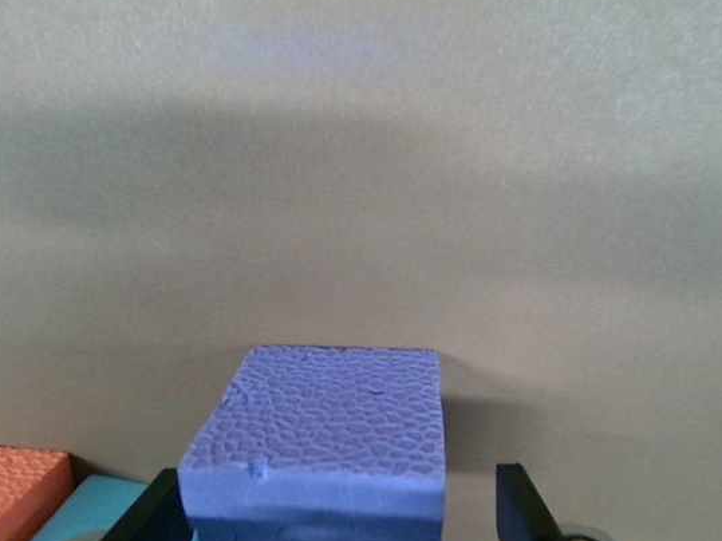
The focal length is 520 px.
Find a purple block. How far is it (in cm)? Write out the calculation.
Pixel: (312, 474)
Edge pixels: (180, 474), (444, 474)
Apparent size = 444 − 180 = 264 px
Real size ≈ 5.6 cm
Depth = focal length × real size / apparent size = 520 × 5.6 / 264 = 11.0 cm
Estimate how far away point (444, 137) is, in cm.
14.1
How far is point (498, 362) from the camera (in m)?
0.161
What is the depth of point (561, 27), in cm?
13.0
